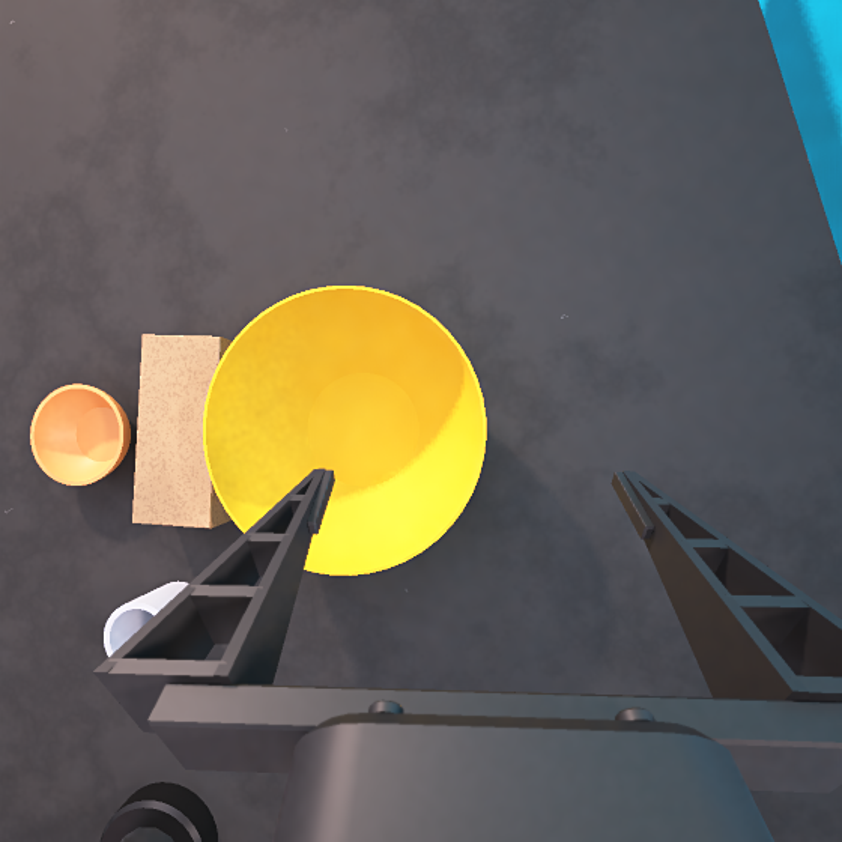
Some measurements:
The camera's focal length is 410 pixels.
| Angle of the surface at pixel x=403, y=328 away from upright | 35 degrees |
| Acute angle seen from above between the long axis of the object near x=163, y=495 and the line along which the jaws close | 88 degrees |
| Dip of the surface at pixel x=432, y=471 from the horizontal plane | 39 degrees |
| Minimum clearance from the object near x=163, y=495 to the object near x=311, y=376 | 14mm |
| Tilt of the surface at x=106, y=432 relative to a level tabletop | 0 degrees |
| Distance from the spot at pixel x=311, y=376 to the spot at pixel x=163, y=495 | 139mm |
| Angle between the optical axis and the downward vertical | 5 degrees |
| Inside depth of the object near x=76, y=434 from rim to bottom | 23mm |
